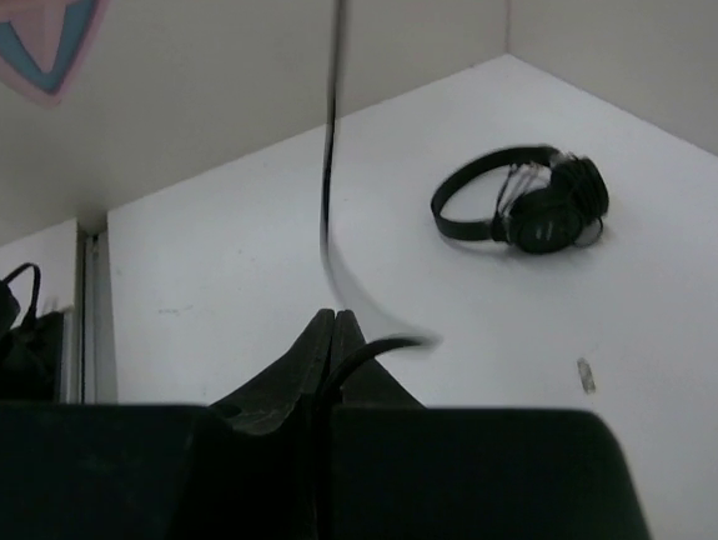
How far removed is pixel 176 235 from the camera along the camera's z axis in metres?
0.640

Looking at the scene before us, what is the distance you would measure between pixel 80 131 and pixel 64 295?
0.219 m

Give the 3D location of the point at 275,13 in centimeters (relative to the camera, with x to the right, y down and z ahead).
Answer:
(-11.2, -34.5, 64.6)

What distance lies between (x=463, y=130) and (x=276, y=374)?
64.6 centimetres

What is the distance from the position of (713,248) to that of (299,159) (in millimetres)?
510

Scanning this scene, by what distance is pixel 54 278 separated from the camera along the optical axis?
24.24 inches

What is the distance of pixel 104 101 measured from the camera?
625 mm

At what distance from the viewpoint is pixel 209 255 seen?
59.9cm

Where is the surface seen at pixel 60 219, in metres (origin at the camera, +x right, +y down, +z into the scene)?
(-0.431, -0.073, 0.697)

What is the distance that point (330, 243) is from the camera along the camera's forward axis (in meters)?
0.571

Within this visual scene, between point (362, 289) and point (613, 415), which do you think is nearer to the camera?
point (613, 415)

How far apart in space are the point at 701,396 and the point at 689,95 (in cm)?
36.3

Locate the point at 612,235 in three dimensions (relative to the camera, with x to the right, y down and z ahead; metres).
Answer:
(0.257, -0.035, 0.496)

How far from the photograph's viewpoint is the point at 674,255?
1.526 feet

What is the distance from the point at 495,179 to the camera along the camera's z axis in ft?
1.939

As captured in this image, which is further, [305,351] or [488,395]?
[488,395]

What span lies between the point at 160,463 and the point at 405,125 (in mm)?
728

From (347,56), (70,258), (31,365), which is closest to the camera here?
(31,365)

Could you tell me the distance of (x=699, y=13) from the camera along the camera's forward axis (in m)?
0.499

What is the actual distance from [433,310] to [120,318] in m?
0.352

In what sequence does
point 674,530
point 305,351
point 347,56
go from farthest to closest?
point 347,56 > point 674,530 > point 305,351

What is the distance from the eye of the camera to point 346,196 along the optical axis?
2.056 ft

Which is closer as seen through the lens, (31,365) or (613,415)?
(613,415)
